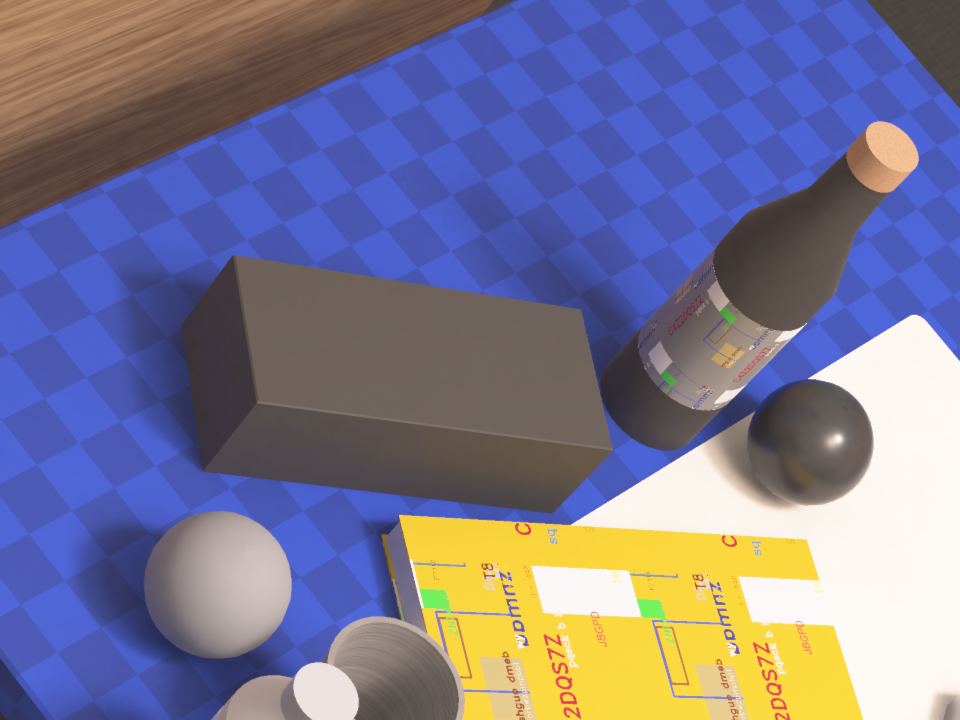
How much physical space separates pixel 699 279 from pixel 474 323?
0.122 meters

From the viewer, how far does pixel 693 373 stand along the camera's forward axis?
1633mm

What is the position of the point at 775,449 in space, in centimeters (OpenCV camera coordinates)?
(15.3, 4.6, 166.3)

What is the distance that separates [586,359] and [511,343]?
0.043 meters

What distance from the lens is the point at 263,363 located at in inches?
58.93

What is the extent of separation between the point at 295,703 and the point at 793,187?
0.637 m

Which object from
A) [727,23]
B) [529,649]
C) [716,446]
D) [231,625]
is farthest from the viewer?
[727,23]

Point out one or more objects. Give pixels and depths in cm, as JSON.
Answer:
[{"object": "box", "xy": [392, 387], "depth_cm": 152.8}, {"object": "ball", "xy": [217, 585], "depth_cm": 141.7}]

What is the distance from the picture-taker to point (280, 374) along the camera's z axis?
58.98 inches

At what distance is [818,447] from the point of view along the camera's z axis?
1.656 metres

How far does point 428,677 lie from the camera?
143.6 centimetres

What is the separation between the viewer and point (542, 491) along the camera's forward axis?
1598 millimetres

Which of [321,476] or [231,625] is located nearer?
[231,625]

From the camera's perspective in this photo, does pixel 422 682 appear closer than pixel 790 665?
Yes

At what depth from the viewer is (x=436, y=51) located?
1.771 meters

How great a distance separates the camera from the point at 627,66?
6.043 ft

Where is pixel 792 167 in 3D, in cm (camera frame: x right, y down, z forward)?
(18.2, -11.2, 186.3)
